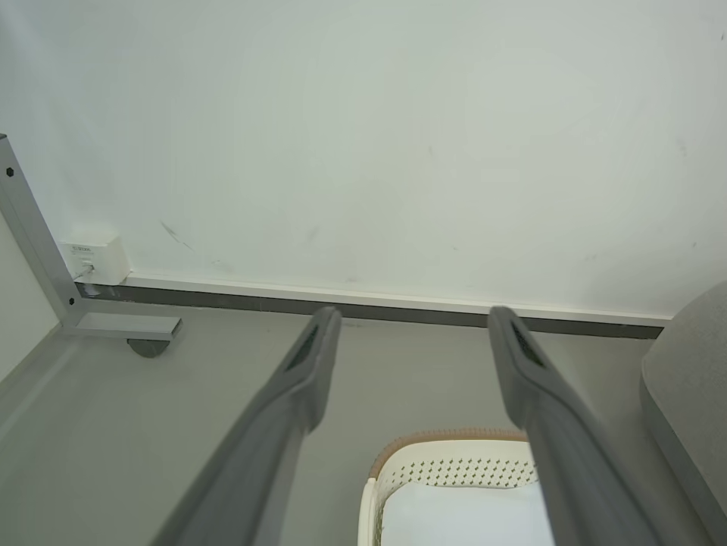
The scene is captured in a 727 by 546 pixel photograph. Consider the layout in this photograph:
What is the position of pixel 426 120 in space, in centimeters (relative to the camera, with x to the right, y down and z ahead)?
(10.3, -24.6, 59.4)

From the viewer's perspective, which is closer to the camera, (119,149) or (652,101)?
(652,101)

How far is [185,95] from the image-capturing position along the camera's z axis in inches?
23.95

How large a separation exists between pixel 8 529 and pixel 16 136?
605 mm

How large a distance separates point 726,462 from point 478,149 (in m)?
0.569

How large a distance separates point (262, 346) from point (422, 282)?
350mm

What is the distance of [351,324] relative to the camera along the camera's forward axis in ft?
2.683

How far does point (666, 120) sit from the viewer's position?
0.550m

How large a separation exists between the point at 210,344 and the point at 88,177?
0.367m

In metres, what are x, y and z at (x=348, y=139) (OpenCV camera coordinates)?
(-0.023, -0.220, 0.623)

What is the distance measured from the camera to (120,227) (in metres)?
0.755

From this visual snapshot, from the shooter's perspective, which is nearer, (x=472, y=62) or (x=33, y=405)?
(x=472, y=62)

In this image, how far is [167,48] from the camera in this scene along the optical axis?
57.4 cm

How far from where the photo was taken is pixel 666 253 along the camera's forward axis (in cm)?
68.3

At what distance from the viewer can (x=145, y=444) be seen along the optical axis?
581 millimetres

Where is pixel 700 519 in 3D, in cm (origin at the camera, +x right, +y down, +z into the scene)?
(50.6, 37.2, 46.3)

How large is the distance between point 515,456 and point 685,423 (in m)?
0.271

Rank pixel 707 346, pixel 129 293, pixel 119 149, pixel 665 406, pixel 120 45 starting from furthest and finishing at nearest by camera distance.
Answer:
1. pixel 129 293
2. pixel 119 149
3. pixel 120 45
4. pixel 665 406
5. pixel 707 346

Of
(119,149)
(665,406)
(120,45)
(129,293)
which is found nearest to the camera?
(665,406)

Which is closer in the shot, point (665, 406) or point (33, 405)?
point (665, 406)

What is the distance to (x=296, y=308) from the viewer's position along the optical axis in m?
0.825

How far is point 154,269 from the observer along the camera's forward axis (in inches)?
31.66

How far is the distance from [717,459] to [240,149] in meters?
0.844
